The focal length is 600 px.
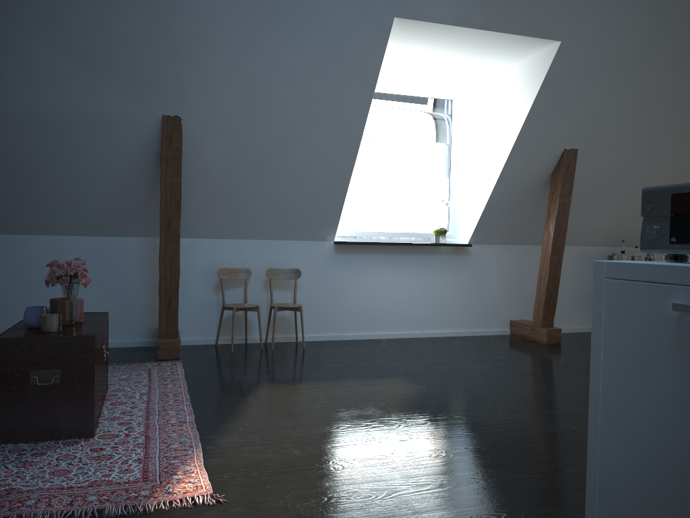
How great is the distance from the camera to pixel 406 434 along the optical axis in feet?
9.80

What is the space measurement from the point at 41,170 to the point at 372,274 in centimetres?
301

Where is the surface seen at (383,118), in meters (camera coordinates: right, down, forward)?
(0.75, -2.77, 11.78)

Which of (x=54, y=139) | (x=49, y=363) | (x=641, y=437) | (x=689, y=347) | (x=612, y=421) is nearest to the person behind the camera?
(x=689, y=347)

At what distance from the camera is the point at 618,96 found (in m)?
5.28

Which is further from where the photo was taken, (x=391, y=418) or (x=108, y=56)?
(x=108, y=56)

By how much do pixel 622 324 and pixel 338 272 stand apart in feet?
13.9

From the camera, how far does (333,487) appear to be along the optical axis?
2332 mm

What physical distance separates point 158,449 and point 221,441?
0.95 feet

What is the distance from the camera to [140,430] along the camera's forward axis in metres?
2.96

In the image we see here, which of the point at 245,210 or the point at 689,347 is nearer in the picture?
the point at 689,347

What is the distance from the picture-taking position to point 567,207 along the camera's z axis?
568 cm

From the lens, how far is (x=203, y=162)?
15.8 ft

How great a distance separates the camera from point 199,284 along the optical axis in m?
5.35

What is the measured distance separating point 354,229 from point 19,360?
3.71 m

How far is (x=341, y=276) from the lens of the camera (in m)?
5.76

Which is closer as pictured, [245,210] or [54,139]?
[54,139]

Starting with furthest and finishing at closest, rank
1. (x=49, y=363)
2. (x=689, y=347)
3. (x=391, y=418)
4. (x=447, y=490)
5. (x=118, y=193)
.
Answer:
(x=118, y=193), (x=391, y=418), (x=49, y=363), (x=447, y=490), (x=689, y=347)

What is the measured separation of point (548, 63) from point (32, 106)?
13.0ft

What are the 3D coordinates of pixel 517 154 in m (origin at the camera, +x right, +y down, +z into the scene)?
(1.58, -0.96, 5.48)

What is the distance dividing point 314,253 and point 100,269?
1.89 m

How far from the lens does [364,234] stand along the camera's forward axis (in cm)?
601

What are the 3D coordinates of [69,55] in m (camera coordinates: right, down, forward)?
(-1.85, -1.37, 4.02)
